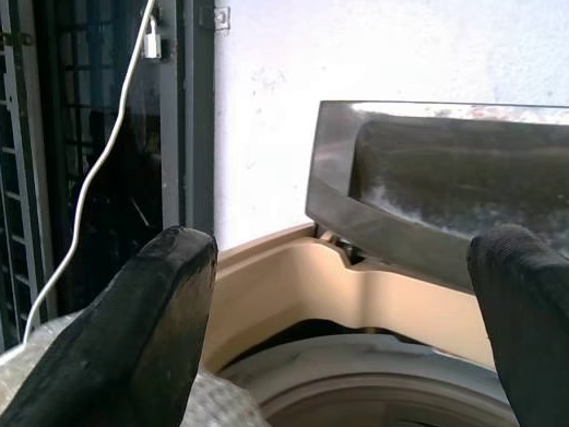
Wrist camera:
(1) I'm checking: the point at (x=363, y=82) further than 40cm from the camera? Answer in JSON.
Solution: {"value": true}
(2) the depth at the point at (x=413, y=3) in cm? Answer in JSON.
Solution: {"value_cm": 60.0}
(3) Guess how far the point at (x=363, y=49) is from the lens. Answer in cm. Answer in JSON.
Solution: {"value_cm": 65.3}
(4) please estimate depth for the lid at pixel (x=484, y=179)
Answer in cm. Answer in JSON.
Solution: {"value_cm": 40.7}
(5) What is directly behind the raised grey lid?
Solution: A white wall.
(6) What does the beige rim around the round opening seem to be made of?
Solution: Plastic.
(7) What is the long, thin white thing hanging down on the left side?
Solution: It looks like a white cable or cord.
